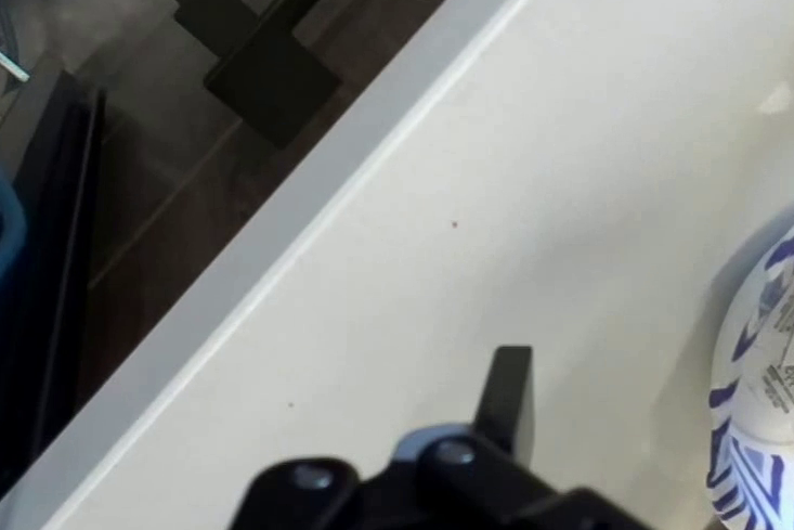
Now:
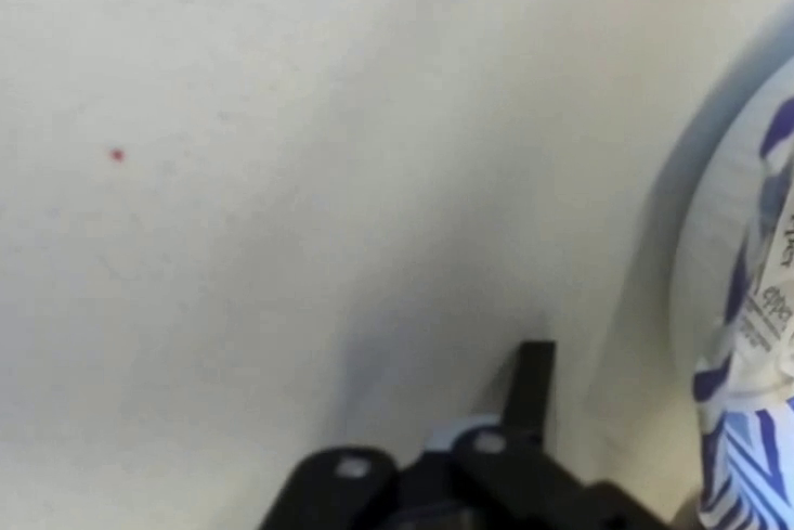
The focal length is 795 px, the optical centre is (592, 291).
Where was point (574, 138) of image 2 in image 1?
[655, 259]
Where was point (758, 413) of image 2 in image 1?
[773, 456]
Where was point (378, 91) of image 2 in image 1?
[548, 224]
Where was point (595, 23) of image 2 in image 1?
[675, 195]
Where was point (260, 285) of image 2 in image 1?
[472, 316]
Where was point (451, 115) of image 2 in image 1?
[584, 239]
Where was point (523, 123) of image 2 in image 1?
[625, 247]
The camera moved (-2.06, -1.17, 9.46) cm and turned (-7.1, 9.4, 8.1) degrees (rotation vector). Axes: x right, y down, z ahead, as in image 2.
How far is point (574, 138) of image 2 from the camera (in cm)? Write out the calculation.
Match in image 1: (655, 259)
Lens distortion: small
Without the rotation = (655, 259) rotated by (7.1, -9.4, -8.1) degrees = (512, 160)
Disparity in x = 512 − 574 = -62 px
Pixels from centre = 512 − 592 = -80 px
Depth = (focal length × move right − pixels from centre × move ahead) / disparity = (795 × (-2.06) − (-80) × 9.46) / (-62) = (-1637.7 − (-756.8)) / (-62) = -880.9 / (-62) = 14.2 cm
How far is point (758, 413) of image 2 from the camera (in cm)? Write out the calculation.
Match in image 1: (773, 456)
Lens distortion: small
Without the rotation = (773, 456) rotated by (7.1, -9.4, -8.1) degrees = (652, 336)
Disparity in x = 652 − 758 = -106 px
Pixels from centre = 652 − 592 = 60 px
Depth = (focal length × move right − pixels from centre × move ahead) / disparity = (795 × (-2.06) − 60 × 9.46) / (-106) = (-1637.7 − 567.6) / (-106) = -2205.3 / (-106) = 20.8 cm
